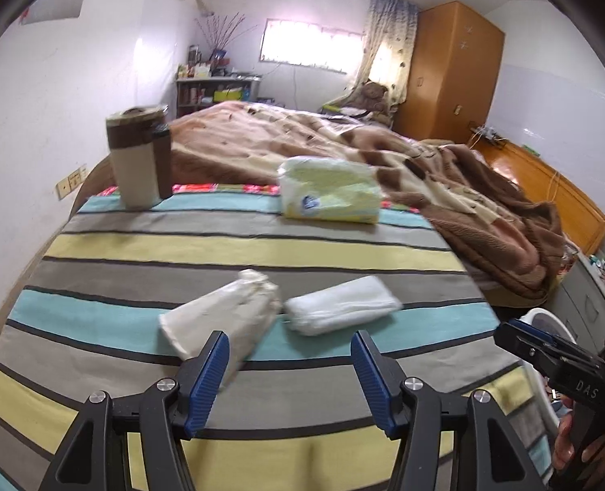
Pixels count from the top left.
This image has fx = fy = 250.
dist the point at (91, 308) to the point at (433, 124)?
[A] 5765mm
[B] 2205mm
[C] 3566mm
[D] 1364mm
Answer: B
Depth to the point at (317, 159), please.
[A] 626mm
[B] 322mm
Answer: B
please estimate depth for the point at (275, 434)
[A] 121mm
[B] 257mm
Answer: A
